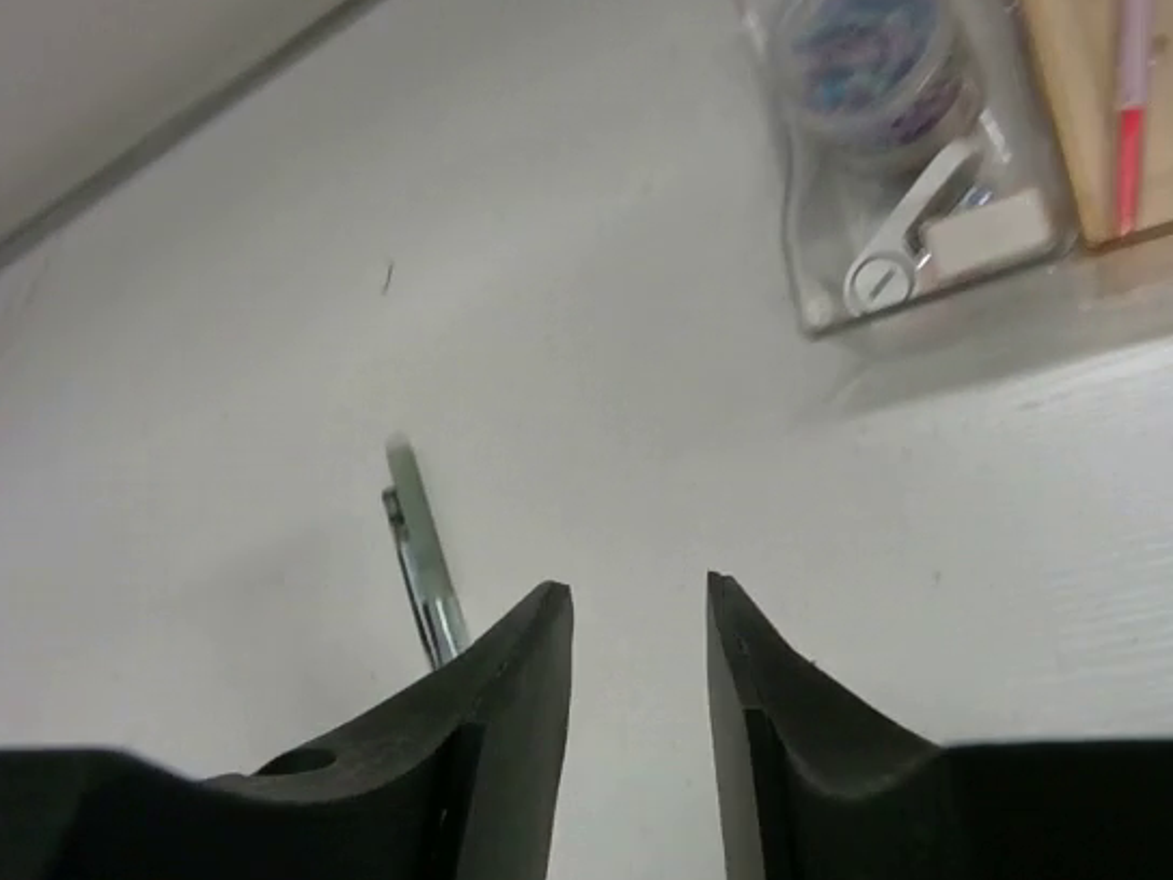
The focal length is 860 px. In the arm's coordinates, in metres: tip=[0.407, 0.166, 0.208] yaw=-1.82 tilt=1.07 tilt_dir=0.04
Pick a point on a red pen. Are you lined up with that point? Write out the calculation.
Red pen: pixel (1135, 55)
Where the gripper would land, going straight down: (888, 592)
Gap right in the image ~ 0.091 m
Gap up in the image ~ 0.172 m
Image right, in the arm's axes = (cos(yaw), sin(yaw)) = (cos(-1.82), sin(-1.82)) = (-0.247, -0.969)
Image up, in the arm's axes = (-sin(yaw), cos(yaw)) = (0.969, -0.247)
Move = gap right * image right + gap up * image up = 0.091 * (-0.247, -0.969) + 0.172 * (0.969, -0.247) = (0.144, -0.131) m
Target = tip + move = (0.407, 0.166) + (0.144, -0.131) = (0.551, 0.035) m
Length of the move = sqrt(0.144**2 + (-0.131)**2) = 0.195 m
Lined up (within 0.02 m)? 0.195 >= 0.02, so no
